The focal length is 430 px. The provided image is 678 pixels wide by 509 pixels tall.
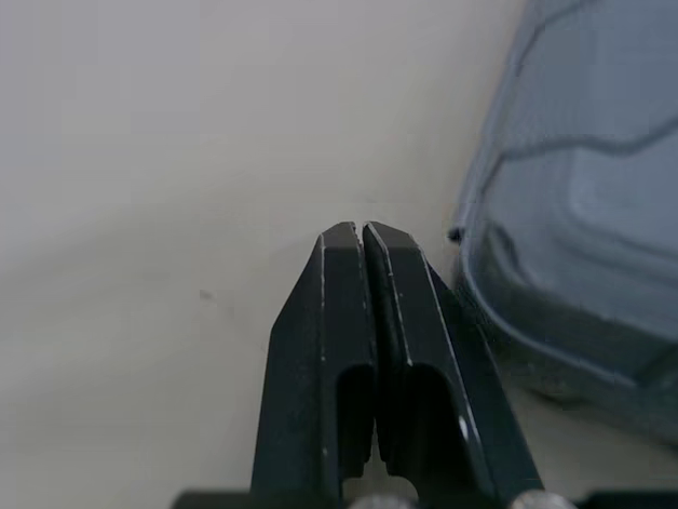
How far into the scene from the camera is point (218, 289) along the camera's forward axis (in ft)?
0.336

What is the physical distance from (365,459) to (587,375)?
3.7 centimetres

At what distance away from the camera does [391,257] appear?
2.79 inches

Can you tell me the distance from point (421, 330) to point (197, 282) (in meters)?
0.063

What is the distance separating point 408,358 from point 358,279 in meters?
0.016

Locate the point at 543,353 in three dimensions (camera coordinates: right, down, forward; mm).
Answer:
(32, 15, 66)

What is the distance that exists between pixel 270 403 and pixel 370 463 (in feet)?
0.090

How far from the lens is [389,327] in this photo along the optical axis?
0.063 m

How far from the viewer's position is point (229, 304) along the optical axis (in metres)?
0.101

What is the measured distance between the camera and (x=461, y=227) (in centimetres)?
8.4

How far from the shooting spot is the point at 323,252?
0.073 meters

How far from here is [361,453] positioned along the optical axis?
0.065 metres

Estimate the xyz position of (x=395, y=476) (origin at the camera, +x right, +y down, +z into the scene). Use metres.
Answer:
(0.009, 0.035, 0.067)

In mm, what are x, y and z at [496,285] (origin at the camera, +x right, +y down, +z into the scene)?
(25, 5, 69)

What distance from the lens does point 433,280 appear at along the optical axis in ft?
0.222

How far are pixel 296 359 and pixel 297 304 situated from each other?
0.010 metres

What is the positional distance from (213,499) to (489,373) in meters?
0.039

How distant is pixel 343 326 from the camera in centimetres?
6.1
